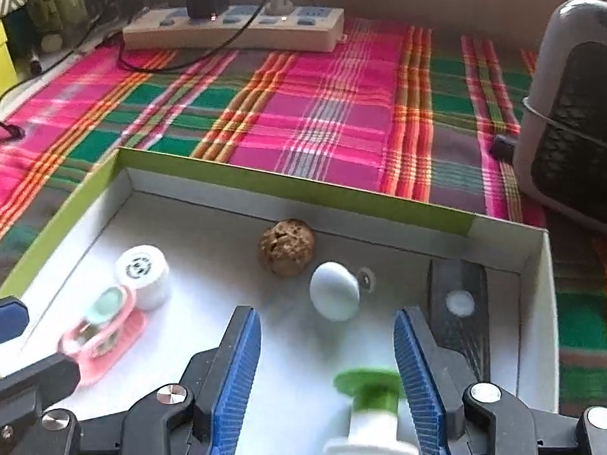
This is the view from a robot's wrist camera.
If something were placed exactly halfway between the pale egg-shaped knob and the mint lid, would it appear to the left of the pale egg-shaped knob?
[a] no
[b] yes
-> b
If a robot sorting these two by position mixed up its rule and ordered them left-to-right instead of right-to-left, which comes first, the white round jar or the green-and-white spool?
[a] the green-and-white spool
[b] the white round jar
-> b
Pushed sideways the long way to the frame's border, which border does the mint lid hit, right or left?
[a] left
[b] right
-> b
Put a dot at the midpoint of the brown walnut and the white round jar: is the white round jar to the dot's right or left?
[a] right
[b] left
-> b
